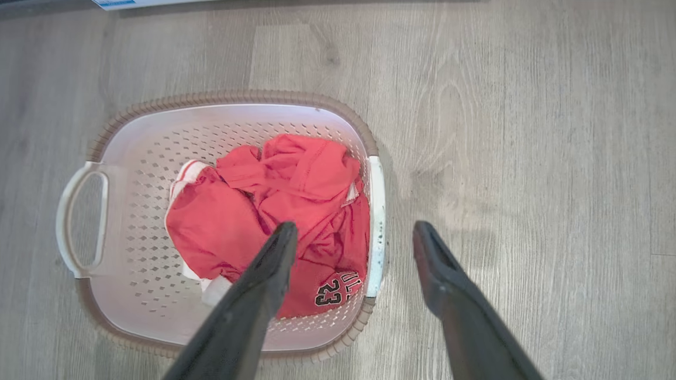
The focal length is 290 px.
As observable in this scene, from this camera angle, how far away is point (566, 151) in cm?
34.5

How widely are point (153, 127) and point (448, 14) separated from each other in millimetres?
398

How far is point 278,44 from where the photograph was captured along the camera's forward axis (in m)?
0.423

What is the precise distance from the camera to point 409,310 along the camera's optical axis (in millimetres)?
361

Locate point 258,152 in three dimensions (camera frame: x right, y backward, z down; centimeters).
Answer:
(-9.5, -34.8, -4.5)

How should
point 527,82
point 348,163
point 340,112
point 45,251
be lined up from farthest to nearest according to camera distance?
point 45,251 → point 527,82 → point 348,163 → point 340,112

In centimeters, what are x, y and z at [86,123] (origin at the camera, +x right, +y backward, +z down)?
(-41.8, -47.7, -11.0)

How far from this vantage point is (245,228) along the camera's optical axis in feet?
1.093

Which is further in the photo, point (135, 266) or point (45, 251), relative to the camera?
point (45, 251)

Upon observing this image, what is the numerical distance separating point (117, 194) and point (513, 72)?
497mm

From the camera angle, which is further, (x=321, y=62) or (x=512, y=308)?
(x=321, y=62)

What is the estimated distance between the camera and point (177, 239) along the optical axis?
351 mm

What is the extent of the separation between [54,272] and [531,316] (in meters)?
0.693

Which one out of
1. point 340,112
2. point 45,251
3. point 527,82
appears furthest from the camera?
point 45,251

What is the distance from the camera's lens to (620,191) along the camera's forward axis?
12.97 inches

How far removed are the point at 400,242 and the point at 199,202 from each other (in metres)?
0.253

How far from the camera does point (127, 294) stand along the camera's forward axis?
0.317m

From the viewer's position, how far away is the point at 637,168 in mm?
328

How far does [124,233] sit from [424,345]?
14.58 inches

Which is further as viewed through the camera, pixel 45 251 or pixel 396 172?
pixel 45 251

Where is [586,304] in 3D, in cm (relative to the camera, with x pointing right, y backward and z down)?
(29.4, -32.2, 13.6)

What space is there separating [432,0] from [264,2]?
0.823 feet

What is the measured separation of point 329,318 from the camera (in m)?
0.301
